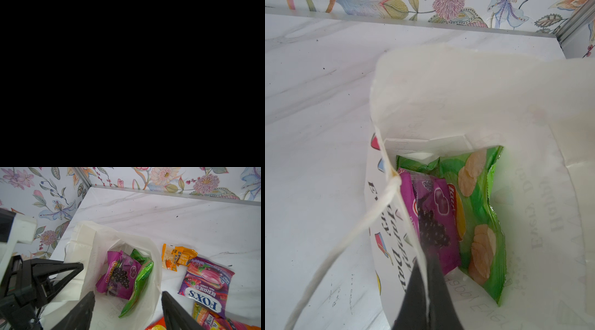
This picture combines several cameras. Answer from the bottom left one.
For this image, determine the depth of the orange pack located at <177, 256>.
approx. 35.6 centimeters
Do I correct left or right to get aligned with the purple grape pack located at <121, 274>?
left
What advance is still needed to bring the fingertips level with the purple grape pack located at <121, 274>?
approx. 12.9 centimeters
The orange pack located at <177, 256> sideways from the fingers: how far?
20.2 centimeters to the right
